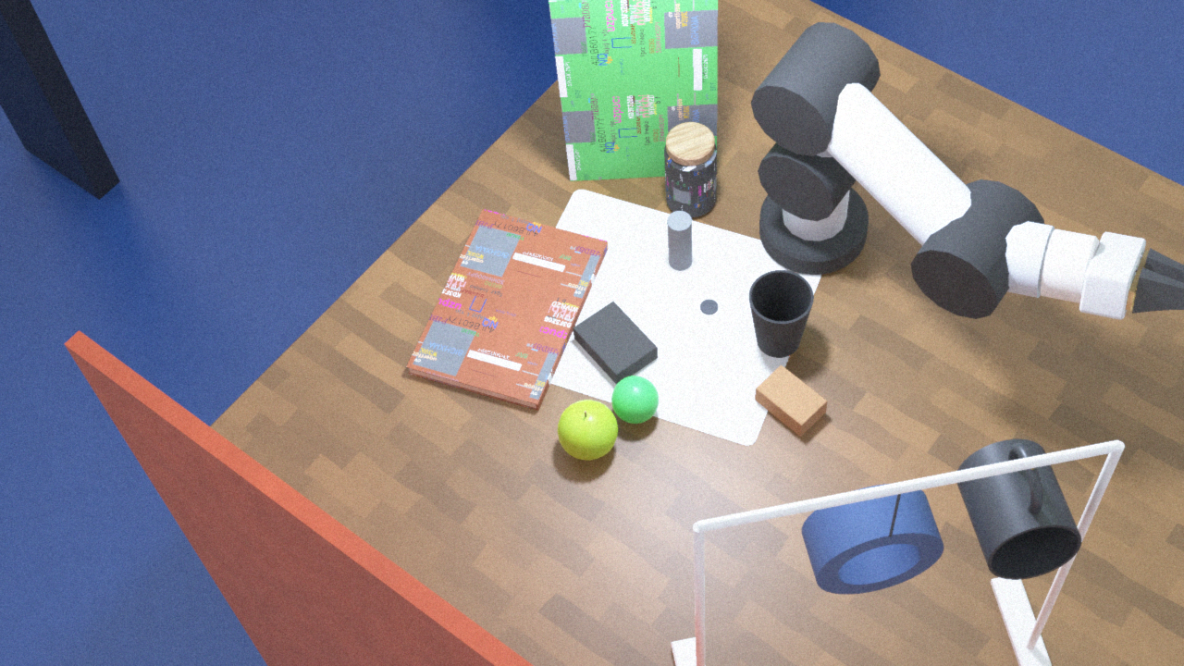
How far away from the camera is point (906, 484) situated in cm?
128.5

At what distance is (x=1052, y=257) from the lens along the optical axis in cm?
162.5

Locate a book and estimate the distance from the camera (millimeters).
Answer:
(509, 309), 1916 millimeters

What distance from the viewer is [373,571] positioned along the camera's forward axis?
145.1cm

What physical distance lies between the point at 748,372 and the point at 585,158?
1.141ft

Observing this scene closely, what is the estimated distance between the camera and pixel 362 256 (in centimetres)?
299.7

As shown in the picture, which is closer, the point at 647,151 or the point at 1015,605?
the point at 1015,605

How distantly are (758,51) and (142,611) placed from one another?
1.360 metres

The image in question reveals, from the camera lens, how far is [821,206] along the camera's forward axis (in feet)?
5.963

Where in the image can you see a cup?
(781, 305)

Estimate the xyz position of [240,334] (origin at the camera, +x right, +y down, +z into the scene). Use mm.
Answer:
(-636, 3, 2920)

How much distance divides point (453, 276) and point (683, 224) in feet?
0.939

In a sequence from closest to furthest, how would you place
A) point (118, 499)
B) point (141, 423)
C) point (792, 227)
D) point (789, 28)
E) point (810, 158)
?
point (141, 423)
point (810, 158)
point (792, 227)
point (789, 28)
point (118, 499)

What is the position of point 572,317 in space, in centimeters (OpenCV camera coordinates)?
(-2.3, -1.8, 190.4)

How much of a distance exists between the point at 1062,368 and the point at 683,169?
49.3cm

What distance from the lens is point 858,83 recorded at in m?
1.727

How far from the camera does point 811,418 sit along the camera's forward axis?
71.09 inches

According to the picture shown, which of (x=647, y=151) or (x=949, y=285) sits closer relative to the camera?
(x=949, y=285)

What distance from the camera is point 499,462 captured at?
5.987 feet
